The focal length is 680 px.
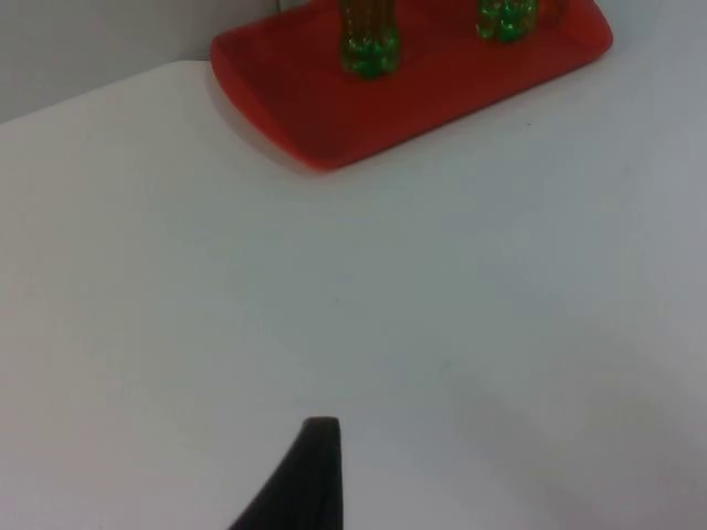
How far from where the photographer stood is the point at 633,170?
1.914 ft

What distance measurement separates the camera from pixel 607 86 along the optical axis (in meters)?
0.662

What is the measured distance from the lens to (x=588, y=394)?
448 mm

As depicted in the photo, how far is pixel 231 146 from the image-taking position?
2.100 ft

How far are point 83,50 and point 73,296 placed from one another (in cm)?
28.5

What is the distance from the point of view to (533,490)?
1.341 ft

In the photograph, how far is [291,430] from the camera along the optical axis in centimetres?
44.5

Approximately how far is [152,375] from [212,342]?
47 millimetres

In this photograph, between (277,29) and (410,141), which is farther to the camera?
(277,29)

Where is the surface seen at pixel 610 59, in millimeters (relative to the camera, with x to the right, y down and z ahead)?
(255, -221, 692)

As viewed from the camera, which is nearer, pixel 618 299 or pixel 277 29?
pixel 618 299

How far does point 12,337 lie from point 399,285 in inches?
11.47

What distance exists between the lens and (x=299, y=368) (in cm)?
47.5

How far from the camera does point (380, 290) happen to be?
51.6cm

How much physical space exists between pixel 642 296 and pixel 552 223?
0.303ft

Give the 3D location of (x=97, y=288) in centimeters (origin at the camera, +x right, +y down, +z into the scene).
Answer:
(-20.4, 0.9, 53.5)

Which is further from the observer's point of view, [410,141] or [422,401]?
[410,141]
